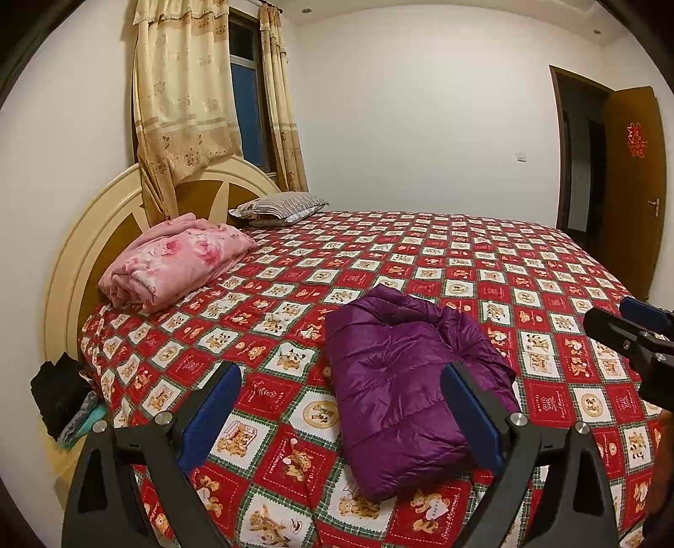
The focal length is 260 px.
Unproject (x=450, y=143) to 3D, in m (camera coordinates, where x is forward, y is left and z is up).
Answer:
(1.893, -0.991, 1.307)

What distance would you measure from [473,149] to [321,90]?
1.54 metres

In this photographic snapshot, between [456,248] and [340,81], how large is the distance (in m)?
2.12

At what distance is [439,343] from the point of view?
36.1 centimetres

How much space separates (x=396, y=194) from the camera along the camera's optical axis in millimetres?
2276

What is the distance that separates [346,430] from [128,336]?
2.183ft

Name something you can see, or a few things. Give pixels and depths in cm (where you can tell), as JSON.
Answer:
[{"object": "purple puffer jacket", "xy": [404, 387], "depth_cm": 28.8}, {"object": "headboard", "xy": [84, 261]}, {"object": "striped pillow", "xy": [277, 207], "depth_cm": 138.8}, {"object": "red teddy-bear bedspread", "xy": [484, 269], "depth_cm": 70.6}, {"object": "folded pink floral blanket", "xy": [177, 261], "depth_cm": 68.9}, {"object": "open wooden door", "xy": [627, 189]}]

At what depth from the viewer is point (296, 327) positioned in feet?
1.78

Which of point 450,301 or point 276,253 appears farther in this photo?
point 276,253

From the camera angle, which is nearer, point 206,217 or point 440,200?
point 206,217

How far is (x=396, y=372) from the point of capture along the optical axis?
0.31 metres

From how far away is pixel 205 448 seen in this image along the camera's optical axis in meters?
0.07

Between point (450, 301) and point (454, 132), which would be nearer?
point (450, 301)

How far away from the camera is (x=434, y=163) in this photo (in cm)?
203.2

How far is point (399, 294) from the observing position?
0.43 metres

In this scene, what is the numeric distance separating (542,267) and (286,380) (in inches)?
34.41

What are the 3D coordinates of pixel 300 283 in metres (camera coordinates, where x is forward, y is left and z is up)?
(0.749, 0.114, 0.021)

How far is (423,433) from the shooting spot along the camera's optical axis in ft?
0.75
